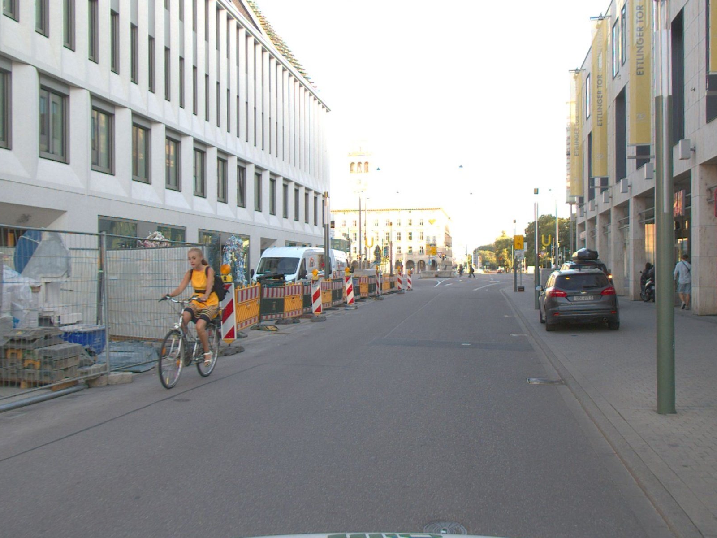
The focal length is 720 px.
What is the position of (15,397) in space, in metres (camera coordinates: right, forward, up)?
(-3.73, 7.82, -1.34)

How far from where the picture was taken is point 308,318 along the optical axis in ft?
73.8

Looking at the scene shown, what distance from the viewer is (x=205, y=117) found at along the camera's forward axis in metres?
30.4

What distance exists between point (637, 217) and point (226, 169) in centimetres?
1842

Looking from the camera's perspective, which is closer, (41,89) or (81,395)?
(81,395)

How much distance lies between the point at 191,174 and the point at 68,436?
926 inches

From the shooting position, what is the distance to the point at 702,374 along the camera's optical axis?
10263mm

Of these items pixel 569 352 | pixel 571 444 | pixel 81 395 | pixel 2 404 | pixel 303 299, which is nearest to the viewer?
pixel 571 444

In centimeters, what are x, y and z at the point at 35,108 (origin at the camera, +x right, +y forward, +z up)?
(-847, 1880, 401)

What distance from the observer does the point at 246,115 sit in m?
35.7

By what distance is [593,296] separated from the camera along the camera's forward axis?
1750cm

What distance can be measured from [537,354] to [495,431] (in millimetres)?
7075

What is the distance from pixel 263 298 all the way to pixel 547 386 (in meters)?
10.5

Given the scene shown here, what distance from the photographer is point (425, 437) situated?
6.72 meters

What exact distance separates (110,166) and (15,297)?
12.4 metres

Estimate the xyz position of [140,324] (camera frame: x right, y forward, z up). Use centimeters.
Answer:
(-443, 1468, -108)

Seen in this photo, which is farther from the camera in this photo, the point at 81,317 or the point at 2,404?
the point at 81,317

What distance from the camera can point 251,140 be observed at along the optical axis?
120 ft

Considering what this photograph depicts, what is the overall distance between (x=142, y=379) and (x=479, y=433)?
5.25 meters

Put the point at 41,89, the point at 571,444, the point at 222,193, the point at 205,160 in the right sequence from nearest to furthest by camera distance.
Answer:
the point at 571,444 < the point at 41,89 < the point at 205,160 < the point at 222,193

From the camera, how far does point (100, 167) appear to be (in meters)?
22.8

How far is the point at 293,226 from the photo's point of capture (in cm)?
4434

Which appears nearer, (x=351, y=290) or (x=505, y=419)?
(x=505, y=419)
